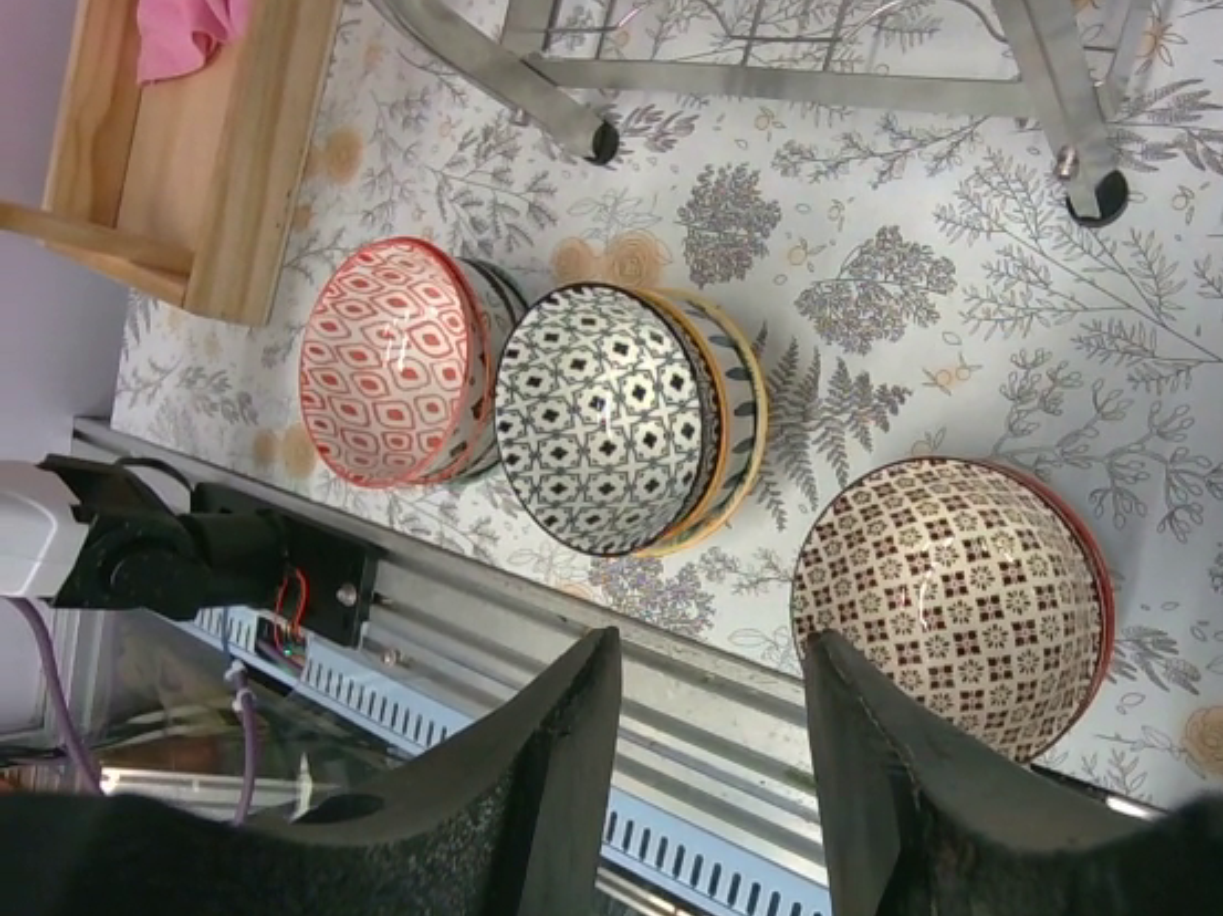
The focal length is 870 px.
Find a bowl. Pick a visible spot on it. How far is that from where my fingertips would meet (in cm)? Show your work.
Where the fingertips would meet: at (711, 632), depth ≈ 14.9 cm
Bowl: at (936, 563), depth ≈ 30.0 cm
Forward = object depth - fingertip depth = 30.0 - 14.9 = 15.1 cm
Right of the fingertips ≈ 7.7 cm
Down from the fingertips ≈ -0.5 cm
Straight-line distance = √(forward² + right² + down²) = √(15.1² + 7.7² + (-0.5)²) = 17.0 cm
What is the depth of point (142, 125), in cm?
69.1
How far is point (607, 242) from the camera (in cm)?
47.6
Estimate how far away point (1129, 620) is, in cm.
34.9
